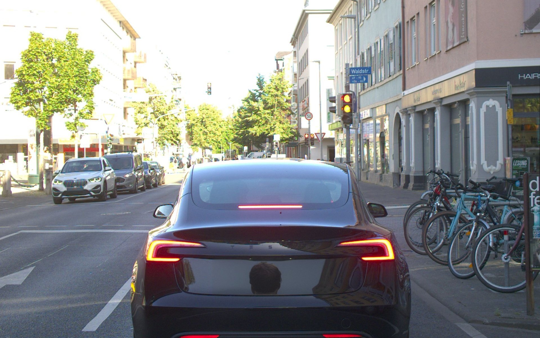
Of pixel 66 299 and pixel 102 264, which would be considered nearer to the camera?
pixel 66 299

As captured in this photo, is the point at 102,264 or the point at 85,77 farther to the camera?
the point at 85,77

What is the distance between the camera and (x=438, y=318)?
8807 mm

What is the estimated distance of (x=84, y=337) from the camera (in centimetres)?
797

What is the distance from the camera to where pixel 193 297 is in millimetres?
5833

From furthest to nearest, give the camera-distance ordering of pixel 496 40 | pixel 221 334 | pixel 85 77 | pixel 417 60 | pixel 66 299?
1. pixel 85 77
2. pixel 417 60
3. pixel 496 40
4. pixel 66 299
5. pixel 221 334

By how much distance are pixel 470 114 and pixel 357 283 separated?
2507 centimetres

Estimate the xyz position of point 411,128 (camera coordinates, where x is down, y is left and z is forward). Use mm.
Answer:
(-1484, -5829, 39295)

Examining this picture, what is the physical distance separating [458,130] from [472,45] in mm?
4100

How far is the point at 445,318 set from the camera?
9.00 metres

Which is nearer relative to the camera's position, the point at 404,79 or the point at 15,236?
the point at 15,236

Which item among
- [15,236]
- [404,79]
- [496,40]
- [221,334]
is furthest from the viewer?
[404,79]

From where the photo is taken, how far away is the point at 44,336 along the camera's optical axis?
317 inches

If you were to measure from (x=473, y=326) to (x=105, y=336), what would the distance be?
10.5 ft

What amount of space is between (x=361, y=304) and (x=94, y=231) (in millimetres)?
13734

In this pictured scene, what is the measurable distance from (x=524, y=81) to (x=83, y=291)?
19.0m

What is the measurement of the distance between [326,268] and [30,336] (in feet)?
11.4

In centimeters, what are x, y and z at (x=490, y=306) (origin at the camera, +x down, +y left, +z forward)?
(138, -220, 955)

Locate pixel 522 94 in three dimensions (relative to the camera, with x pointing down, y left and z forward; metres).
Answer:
(-1.98, -7.11, 26.95)

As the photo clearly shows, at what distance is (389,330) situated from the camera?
18.7ft

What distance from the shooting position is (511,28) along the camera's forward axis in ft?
88.6

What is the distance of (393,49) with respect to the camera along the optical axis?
45003 mm

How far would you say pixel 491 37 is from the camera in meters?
27.2
